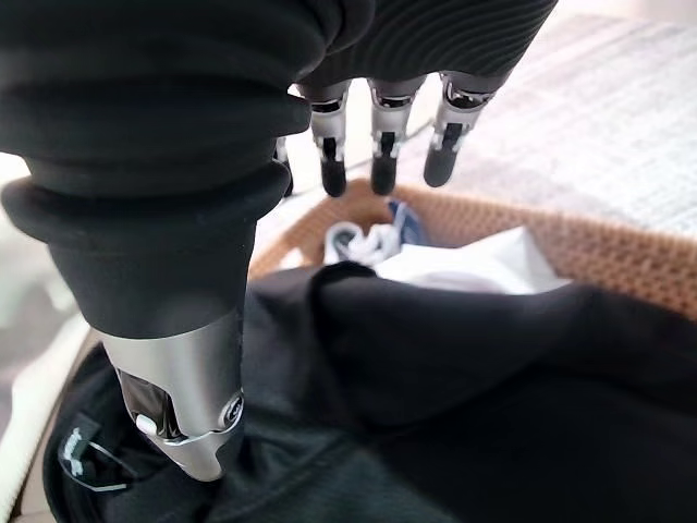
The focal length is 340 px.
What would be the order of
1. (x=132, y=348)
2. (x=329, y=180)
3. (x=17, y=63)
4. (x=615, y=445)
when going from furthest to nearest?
(x=329, y=180) → (x=615, y=445) → (x=132, y=348) → (x=17, y=63)

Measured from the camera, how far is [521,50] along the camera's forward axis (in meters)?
0.078

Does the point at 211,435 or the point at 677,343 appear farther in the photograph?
the point at 677,343

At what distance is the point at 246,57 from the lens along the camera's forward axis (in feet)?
0.137

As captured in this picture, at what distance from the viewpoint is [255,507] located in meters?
0.108

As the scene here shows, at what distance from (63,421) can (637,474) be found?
20.5 cm

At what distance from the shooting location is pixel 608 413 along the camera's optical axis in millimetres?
114

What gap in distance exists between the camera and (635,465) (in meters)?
0.102

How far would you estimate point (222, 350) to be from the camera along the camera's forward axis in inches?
2.62

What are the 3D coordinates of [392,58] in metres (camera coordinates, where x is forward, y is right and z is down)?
(0.078, 0.013, -0.049)

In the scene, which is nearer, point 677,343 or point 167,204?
point 167,204

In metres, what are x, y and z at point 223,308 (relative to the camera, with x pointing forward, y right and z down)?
(0.062, -0.020, 0.006)

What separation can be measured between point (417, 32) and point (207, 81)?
0.049m

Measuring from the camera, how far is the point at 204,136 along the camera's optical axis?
4.5 cm

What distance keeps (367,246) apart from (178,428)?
25.8cm

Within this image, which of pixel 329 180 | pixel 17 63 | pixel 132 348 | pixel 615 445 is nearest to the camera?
pixel 17 63

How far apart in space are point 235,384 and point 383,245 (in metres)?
0.235

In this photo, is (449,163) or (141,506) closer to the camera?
(141,506)

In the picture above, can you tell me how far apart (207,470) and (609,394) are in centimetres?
12.8

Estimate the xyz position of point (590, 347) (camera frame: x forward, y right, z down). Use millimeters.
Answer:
(123, 91, 24)

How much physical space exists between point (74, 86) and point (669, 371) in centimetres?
16.8

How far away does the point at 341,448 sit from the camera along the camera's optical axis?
0.368 ft

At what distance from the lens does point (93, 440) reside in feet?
0.424
